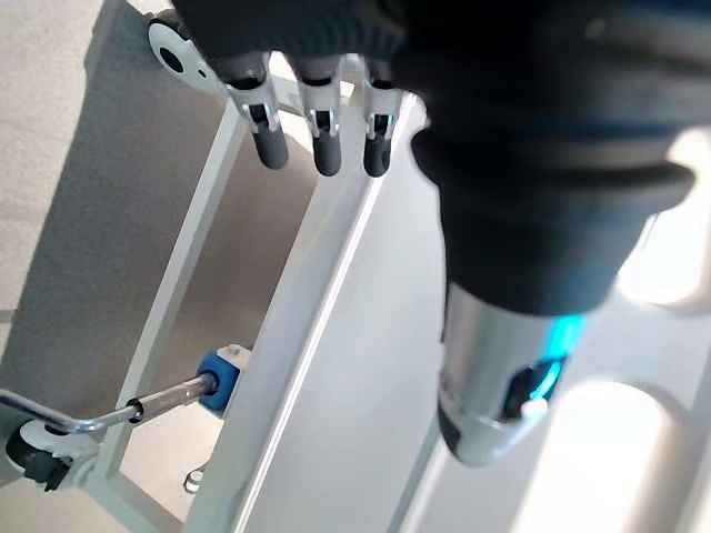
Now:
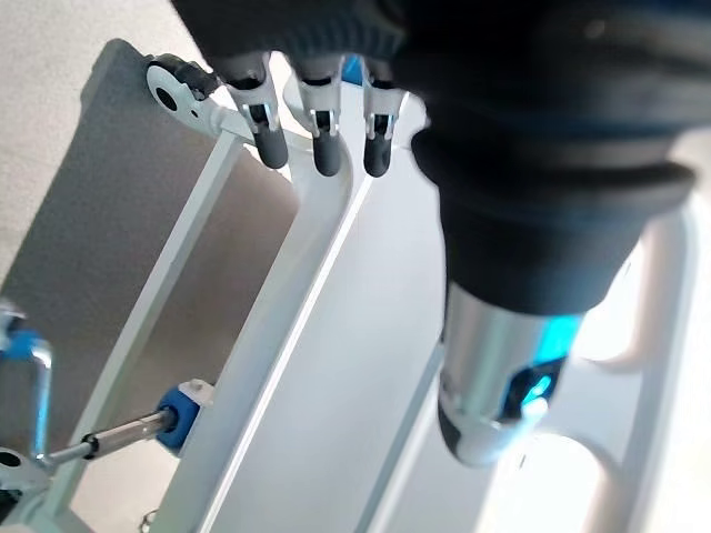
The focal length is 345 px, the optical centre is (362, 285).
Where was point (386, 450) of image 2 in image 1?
[432, 405]
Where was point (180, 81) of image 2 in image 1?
[184, 38]
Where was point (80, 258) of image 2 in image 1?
[103, 233]
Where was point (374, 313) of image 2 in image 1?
[413, 268]
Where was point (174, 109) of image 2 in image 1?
[180, 70]
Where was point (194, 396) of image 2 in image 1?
[233, 361]
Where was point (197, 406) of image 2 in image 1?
[236, 370]
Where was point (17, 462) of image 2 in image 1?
[65, 431]
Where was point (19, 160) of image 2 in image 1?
[31, 135]
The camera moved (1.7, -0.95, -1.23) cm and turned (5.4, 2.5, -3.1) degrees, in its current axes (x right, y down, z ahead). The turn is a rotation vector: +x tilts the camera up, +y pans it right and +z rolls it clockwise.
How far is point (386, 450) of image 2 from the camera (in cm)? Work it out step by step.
In image 1: (432, 405)
Lens distortion: small
Corrected for the turn = (432, 405) rotated by (-5.4, -2.5, 3.1) degrees = (411, 445)
Disparity in x = 411 - 386 = 25 px
Pixels from centre = 411 - 362 = 49 px
Depth = (focal length * move right - pixels from centre * move ahead) / disparity = (345 * 1.7 - 49 * (-1.23)) / 25 = (586.5 - (-60.27)) / 25 = 646.77 / 25 = 25.9 cm
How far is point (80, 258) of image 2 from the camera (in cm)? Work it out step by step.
In image 1: (103, 233)
Lens distortion: small
Corrected for the turn = (103, 233) rotated by (-5.4, -2.5, 3.1) degrees = (84, 250)
Disparity in y = 250 - 258 = -8 px, too small to triangulate
Depth ≈ 52.6 cm
